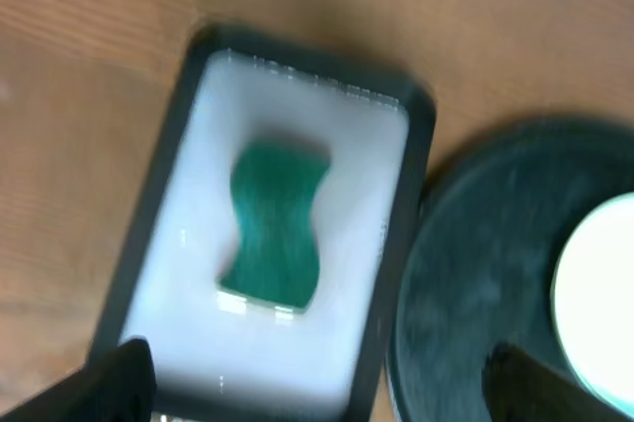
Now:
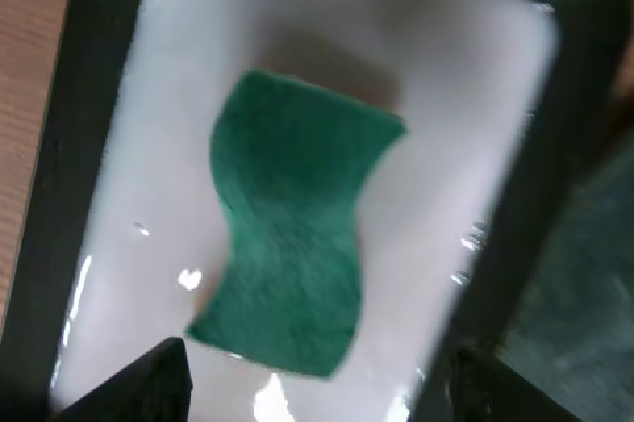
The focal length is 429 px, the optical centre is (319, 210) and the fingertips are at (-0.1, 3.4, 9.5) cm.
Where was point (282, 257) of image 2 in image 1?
[271, 239]
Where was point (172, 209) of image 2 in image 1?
[203, 220]
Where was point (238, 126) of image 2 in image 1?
[246, 169]
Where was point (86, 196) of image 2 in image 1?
[153, 214]
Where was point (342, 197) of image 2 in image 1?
[302, 203]
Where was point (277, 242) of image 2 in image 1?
[268, 231]
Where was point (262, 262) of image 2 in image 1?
[260, 242]
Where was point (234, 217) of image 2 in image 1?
[242, 219]
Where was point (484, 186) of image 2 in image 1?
[385, 199]
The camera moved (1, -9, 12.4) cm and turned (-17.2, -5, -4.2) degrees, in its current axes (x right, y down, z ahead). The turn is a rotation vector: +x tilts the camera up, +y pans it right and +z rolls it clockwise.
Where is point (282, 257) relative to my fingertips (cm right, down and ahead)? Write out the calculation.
Same point in image 1: (271, 239)
Lens distortion: small
Corrected for the turn = (271, 239) rotated by (17.2, 5, 4.2) degrees = (311, 106)
Parallax in y = 106 - 257 = -151 px
Pixels from centre = 106 - 210 = -104 px
Depth = (focal length * move down - pixels from centre * move ahead) / parallax = (429 * (-9) - (-104) * 12.4) / (-151) = (-3861 - (-1289.6)) / (-151) = -2571.4 / (-151) = 17.0 cm
Right of the camera = (x - centre x) * depth / focal length = (282 - 319) * 17.0 / 429 = -1.5 cm
Down from the camera = (y - centre y) * depth / focal length = (257 - 210) * 17.0 / 429 = 1.9 cm
From the fingertips = (right, down, depth) - fingertips = (-1.5, 1.9, 17.0) - (-0.1, 3.4, 9.5) = (-1.4, -1.5, 7.5) cm
Between the fingers? no
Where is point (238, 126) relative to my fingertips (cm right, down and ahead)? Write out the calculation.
Same point in image 1: (246, 169)
Lens distortion: small
Corrected for the turn = (246, 169) rotated by (17.2, 5, 4.2) degrees = (288, 28)
Parallax in y = 28 - 126 = -98 px
Pixels from centre = 28 - 210 = -182 px
Depth = (focal length * move down - pixels from centre * move ahead) / parallax = (429 * (-9) - (-182) * 12.4) / (-98) = (-3861 - (-2256.8)) / (-98) = -1604.2 / (-98) = 16.4 cm
Right of the camera = (x - centre x) * depth / focal length = (238 - 319) * 16.4 / 429 = -3.1 cm
Down from the camera = (y - centre y) * depth / focal length = (126 - 210) * 16.4 / 429 = -3.2 cm
From the fingertips = (right, down, depth) - fingertips = (-3.1, -3.2, 16.4) - (-0.1, 3.4, 9.5) = (-3.0, -6.6, 6.9) cm
Between the fingers? no
